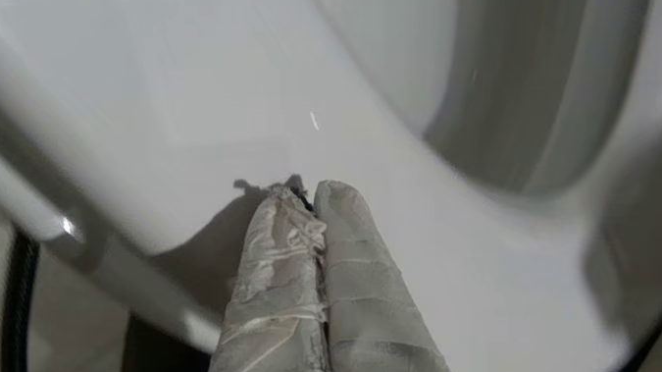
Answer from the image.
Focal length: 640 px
Tell me the distance from the viewpoint to the surface at (173,217). Report lengths in centimeters. Digits only.
13.1
Tell me the distance from the viewpoint to the surface at (482,34). Report lengths in centimeters. Digits only.
30.9
Tell me the distance from the viewpoint to the surface at (320,47). Report lengths in centimeters. Digits only.
15.6
